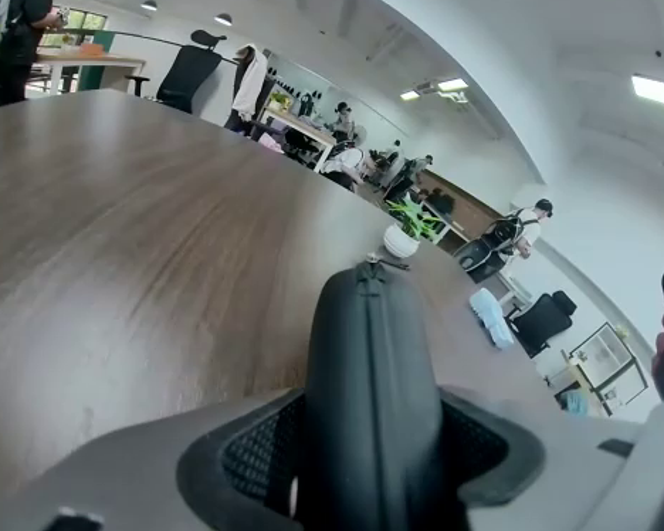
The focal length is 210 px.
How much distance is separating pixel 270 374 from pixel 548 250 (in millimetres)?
3507

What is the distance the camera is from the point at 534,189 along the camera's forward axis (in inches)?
88.42

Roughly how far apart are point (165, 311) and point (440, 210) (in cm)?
500.1

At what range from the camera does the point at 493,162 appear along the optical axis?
11.026 ft

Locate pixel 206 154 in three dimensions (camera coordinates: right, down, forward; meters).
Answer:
(-0.199, -0.175, 0.301)

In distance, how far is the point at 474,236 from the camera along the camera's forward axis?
10.850ft

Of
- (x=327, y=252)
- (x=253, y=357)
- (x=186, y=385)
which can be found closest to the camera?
(x=186, y=385)

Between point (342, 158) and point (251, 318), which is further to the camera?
point (342, 158)

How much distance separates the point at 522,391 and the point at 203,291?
44.3cm

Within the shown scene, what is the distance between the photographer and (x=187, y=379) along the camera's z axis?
0.294 feet

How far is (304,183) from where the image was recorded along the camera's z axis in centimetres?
41.5

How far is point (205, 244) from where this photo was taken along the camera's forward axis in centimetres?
16.6

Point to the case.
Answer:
[375,348]

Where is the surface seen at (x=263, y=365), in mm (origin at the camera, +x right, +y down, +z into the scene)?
(-41, 57, 115)

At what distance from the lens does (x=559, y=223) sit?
1.90 m

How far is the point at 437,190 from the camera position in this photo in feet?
15.00

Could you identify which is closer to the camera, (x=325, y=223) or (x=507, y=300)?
(x=325, y=223)

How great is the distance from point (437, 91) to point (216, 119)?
165.48 inches
